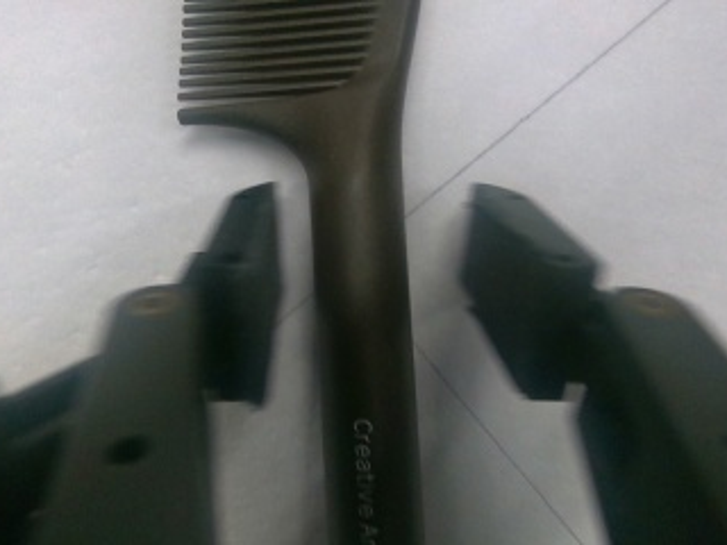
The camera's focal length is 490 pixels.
The photo places the dark comb at pixel (362,282) at a depth of 9cm.
The estimated depth of point (405,325) from the camera is 9cm.
The z-distance from the camera to point (310,257) is 10cm.
Point (707,244) is at a depth of 11cm.
